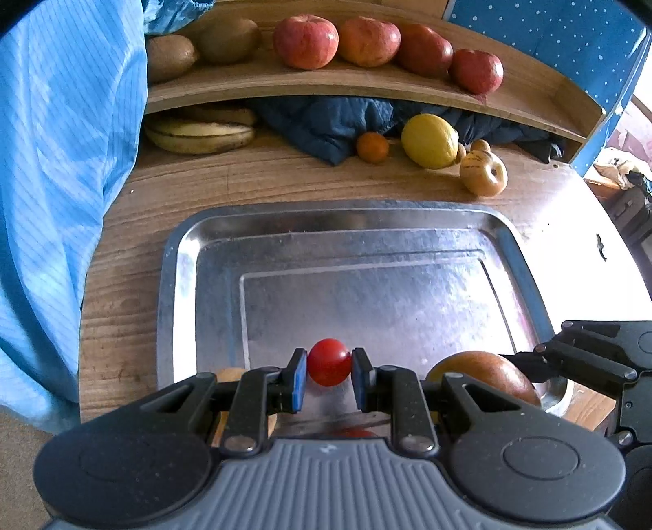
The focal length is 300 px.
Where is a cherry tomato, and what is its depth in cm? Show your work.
Location: (328, 367)
Edges: (329, 338), (329, 387)
Span in the image = 387 − 338 = 49 px
Physical span ≈ 2.5 cm
Depth = focal length × physical span ÷ span in the image = 300 × 2.5 ÷ 49 = 15.3 cm
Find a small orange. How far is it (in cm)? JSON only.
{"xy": [372, 147], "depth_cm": 26.8}
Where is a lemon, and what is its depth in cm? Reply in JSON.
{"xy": [429, 140], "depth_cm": 25.5}
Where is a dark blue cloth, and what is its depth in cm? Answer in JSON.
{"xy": [326, 126], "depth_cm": 26.1}
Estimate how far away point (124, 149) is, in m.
0.207
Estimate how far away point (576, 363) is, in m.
0.121
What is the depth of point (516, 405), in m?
0.065
